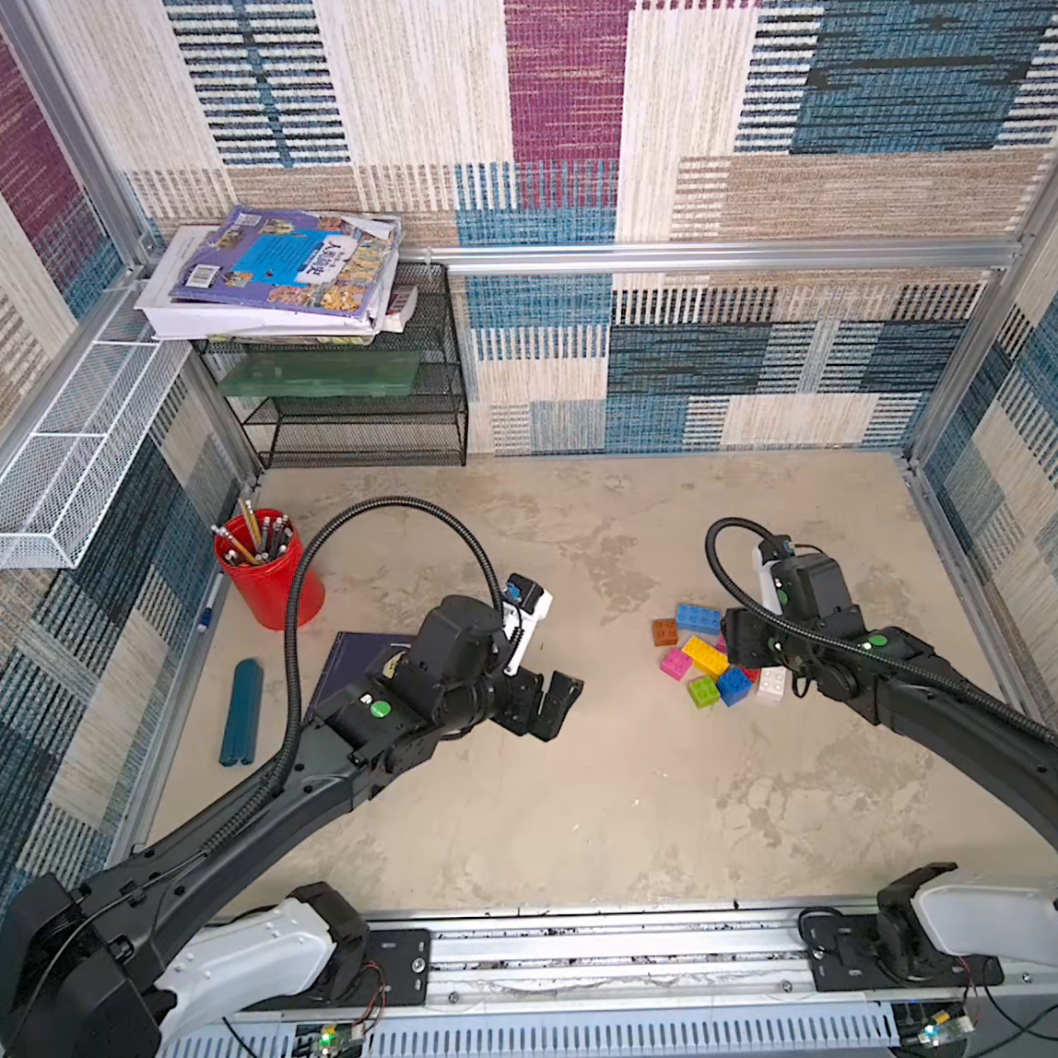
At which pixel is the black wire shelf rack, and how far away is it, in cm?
(399, 393), 96.2 cm
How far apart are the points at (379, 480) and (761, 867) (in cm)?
82.7
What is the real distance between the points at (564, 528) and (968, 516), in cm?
66.1
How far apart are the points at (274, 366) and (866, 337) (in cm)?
90.3
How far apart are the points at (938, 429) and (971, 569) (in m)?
0.250
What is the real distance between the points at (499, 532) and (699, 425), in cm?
40.6
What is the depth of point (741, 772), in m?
0.884
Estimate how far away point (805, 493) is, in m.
1.205
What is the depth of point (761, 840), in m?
0.834
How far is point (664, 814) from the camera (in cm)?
85.9
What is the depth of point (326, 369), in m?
1.012
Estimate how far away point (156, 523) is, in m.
0.991
